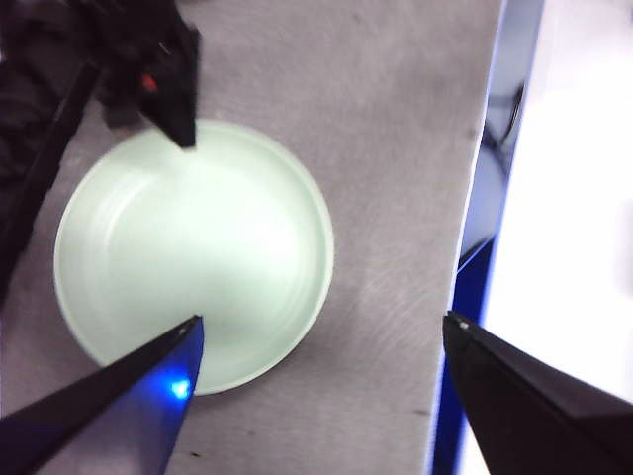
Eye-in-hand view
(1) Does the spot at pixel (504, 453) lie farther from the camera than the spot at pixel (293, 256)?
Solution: no
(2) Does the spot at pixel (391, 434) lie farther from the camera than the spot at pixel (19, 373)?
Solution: no
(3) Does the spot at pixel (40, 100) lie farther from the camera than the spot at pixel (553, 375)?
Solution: yes
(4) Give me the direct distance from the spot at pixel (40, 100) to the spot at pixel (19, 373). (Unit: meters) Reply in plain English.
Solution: Somewhere around 0.237 meters.
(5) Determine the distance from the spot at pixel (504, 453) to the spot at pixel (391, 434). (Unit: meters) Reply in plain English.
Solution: I'd say 0.222 meters.
